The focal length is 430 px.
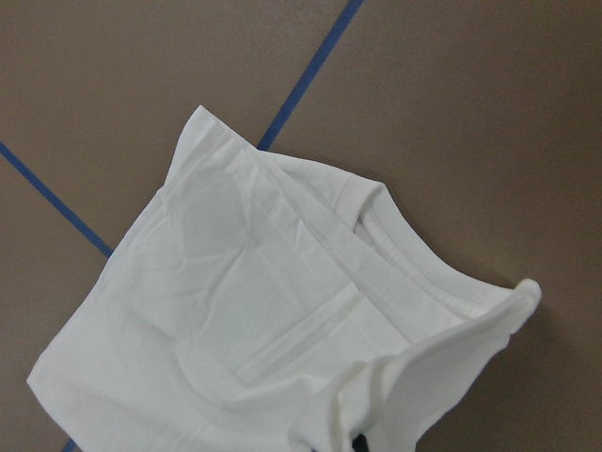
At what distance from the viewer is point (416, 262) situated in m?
0.306

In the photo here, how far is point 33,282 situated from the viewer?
44.5 cm

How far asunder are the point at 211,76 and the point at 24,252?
0.272m

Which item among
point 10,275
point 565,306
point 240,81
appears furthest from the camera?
point 10,275

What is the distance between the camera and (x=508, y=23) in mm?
295

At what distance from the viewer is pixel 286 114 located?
35.0 cm

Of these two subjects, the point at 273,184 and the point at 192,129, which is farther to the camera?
the point at 192,129

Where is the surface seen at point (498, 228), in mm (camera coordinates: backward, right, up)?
(-296, 133, -3)

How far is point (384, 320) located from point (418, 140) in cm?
13.2

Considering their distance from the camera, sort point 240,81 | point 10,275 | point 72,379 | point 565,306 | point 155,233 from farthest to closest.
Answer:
1. point 10,275
2. point 72,379
3. point 155,233
4. point 240,81
5. point 565,306

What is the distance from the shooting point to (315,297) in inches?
12.90

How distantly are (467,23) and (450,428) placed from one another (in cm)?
28.6

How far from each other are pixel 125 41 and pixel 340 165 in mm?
241

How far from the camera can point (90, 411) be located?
0.406 metres

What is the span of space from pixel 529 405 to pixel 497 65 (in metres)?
0.231

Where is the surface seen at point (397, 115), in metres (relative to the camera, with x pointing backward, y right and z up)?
(-0.321, 0.070, 0.081)

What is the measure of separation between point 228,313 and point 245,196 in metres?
0.097

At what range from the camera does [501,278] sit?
29.6 cm

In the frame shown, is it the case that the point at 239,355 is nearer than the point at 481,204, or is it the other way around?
the point at 481,204

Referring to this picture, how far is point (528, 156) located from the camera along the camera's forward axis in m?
0.291

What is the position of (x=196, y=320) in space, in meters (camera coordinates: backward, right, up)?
(-0.369, -0.090, -0.082)

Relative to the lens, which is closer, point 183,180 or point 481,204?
point 481,204

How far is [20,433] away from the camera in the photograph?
17.82 inches
